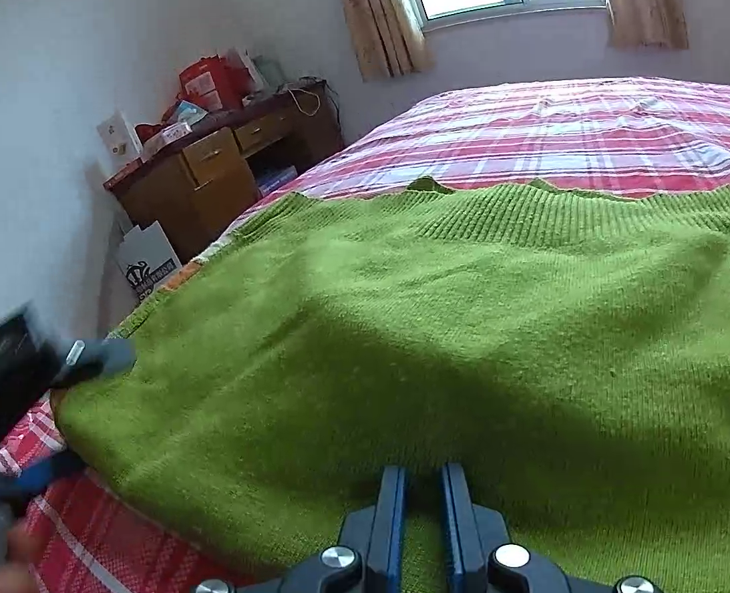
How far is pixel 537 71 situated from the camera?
170.0 cm

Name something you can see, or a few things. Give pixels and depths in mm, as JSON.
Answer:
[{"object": "green sweater", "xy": [480, 366], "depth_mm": 115}, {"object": "wooden desk", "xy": [212, 177], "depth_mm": 1536}]

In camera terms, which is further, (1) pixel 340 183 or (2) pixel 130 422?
(1) pixel 340 183

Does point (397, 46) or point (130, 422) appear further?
point (397, 46)

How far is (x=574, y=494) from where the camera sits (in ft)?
0.289

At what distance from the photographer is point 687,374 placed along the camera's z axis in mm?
92

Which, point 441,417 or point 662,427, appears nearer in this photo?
point 662,427

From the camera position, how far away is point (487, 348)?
0.391 ft

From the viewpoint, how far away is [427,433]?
0.114m

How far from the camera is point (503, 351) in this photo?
117mm

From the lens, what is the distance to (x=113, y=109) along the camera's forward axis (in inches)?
63.86

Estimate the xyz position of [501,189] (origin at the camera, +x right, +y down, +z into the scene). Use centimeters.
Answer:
(8.7, -7.3, 25.5)

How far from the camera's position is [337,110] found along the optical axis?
225.8cm

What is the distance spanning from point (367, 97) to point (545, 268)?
2.282 meters

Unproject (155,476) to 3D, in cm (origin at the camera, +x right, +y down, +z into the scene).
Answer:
(-8.5, 6.6, 13.6)

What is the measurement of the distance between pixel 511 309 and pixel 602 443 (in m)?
0.060

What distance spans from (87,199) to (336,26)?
1536mm

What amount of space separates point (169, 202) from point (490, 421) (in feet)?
5.725
